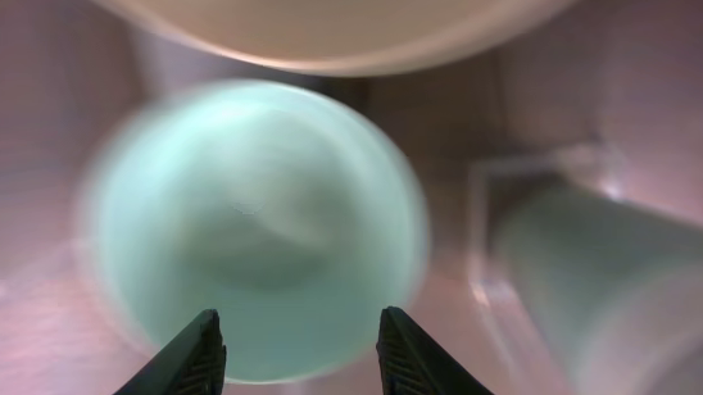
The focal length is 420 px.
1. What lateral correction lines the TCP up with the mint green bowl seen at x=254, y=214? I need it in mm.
Left: 26 millimeters
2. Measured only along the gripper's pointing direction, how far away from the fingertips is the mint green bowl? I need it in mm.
About 120 millimeters
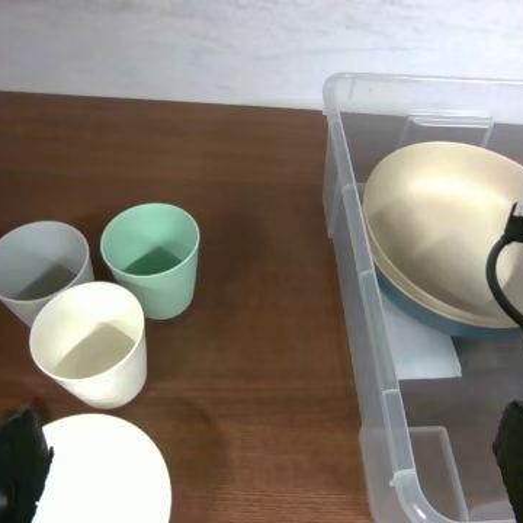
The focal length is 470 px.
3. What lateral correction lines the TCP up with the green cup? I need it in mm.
Left: 109 millimeters
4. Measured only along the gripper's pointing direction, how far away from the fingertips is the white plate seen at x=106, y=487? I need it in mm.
About 158 millimeters
